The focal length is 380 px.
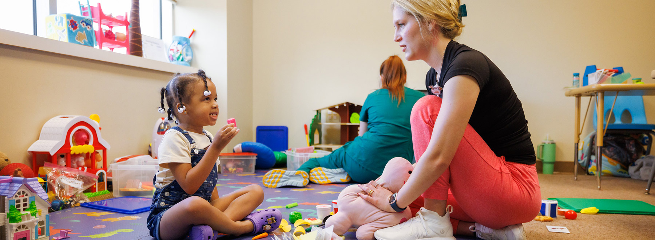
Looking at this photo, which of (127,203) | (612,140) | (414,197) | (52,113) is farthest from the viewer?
(612,140)

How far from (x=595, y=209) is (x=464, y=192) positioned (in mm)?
976

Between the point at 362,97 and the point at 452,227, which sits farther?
the point at 362,97

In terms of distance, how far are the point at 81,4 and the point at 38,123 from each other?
998 mm

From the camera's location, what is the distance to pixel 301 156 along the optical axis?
9.44 feet

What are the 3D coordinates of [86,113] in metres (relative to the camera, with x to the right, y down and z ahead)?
(-1.53, -0.04, 2.41)

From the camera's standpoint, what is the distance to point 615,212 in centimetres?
167

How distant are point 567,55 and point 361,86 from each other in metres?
1.80

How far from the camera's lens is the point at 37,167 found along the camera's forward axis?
6.85 feet

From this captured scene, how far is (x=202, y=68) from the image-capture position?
3500mm

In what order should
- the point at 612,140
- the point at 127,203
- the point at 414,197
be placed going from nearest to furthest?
the point at 414,197, the point at 127,203, the point at 612,140

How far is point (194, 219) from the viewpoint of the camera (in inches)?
44.3

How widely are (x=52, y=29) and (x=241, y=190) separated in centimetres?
185

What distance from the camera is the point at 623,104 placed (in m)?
3.13

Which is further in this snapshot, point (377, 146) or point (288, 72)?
point (288, 72)

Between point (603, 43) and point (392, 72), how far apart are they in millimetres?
2106

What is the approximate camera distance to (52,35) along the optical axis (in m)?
2.34

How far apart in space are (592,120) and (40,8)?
13.7 ft

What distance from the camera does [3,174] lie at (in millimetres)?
1774

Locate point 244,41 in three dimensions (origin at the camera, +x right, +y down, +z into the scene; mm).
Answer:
(-831, -791, 3812)

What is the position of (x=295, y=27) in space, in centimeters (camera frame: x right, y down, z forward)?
(-33, -94, 387)

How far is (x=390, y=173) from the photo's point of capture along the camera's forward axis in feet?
4.03
